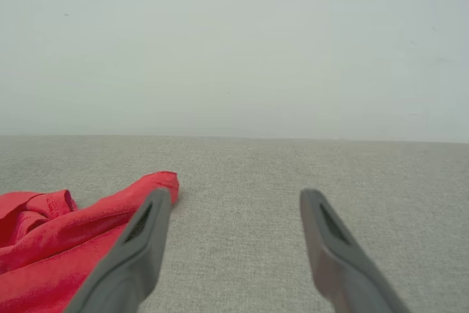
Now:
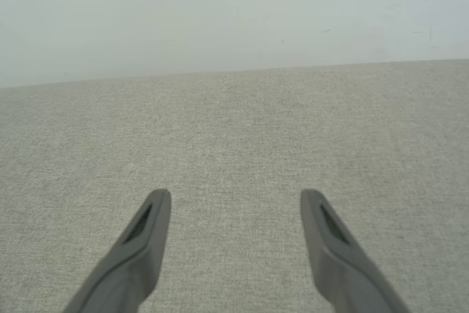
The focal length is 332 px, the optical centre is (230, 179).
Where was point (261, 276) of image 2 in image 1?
out of view
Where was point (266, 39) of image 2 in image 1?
[283, 111]
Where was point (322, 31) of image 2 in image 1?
[332, 108]
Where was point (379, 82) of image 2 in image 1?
[380, 160]
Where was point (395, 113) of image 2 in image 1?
[391, 188]
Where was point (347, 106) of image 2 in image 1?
[352, 179]
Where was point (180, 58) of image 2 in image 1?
[207, 121]
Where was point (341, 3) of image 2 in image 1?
[350, 87]
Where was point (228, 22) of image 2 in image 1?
[252, 95]
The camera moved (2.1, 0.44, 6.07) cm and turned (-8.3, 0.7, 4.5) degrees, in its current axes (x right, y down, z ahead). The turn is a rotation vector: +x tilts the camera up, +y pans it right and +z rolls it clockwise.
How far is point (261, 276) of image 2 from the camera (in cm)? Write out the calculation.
In image 1: out of view, so can't triangulate
Depth ≈ 20.0 cm
